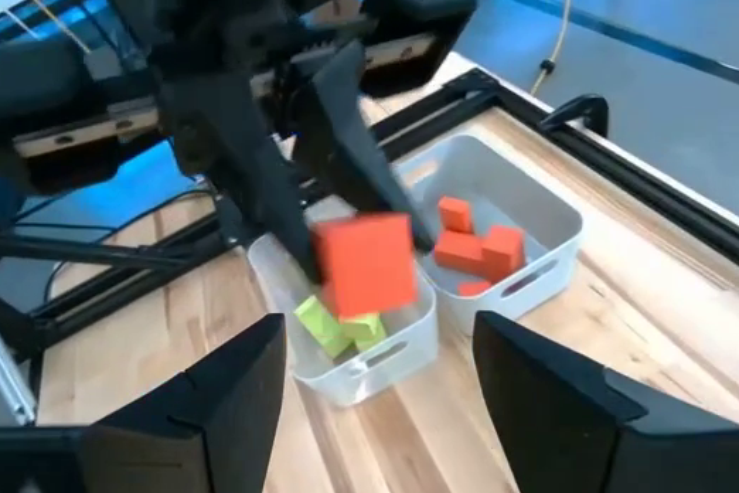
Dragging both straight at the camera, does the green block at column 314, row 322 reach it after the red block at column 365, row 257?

Yes.

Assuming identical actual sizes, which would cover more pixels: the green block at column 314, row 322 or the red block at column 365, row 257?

The red block.

